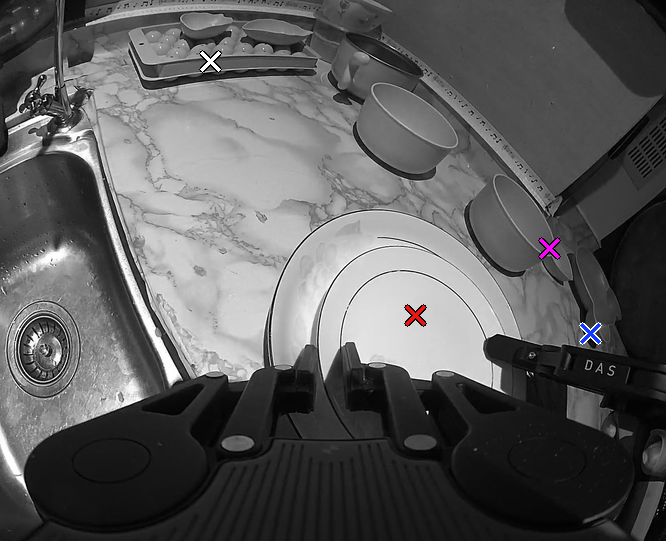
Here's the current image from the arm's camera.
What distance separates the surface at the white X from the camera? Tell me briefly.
26.0 cm.
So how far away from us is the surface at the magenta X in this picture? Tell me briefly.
The surface at the magenta X sits about 29.9 cm away.
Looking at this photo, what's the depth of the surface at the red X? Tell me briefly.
Somewhere near 20.4 cm.
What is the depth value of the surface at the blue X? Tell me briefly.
Roughly 35.4 cm from the viewpoint.
